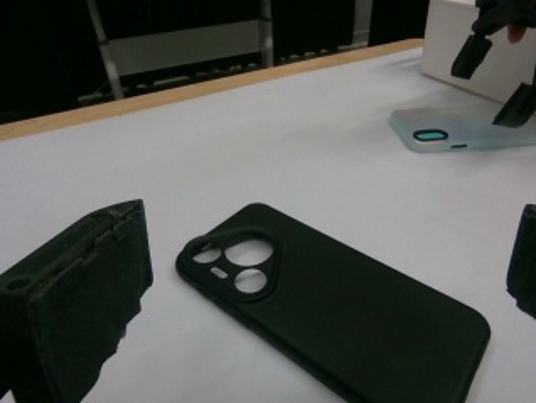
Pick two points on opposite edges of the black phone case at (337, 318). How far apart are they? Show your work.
True size ≈ 16.3 cm
Endpoints: (187, 243), (469, 384)
Size in the image = √((469 − 187)² + (384 − 243)²) = 315 px
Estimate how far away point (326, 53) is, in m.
2.547
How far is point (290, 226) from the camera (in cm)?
23.6
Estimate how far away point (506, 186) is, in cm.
29.3
